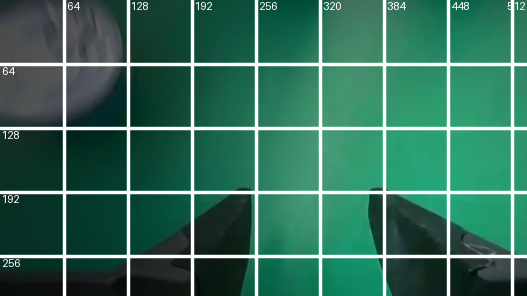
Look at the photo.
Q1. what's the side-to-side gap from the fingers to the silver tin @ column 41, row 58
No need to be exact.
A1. left: 0.14 m

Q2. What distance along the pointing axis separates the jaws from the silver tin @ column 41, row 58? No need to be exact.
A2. 0.09 m

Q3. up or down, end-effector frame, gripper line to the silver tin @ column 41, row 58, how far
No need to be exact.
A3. up: 0.04 m

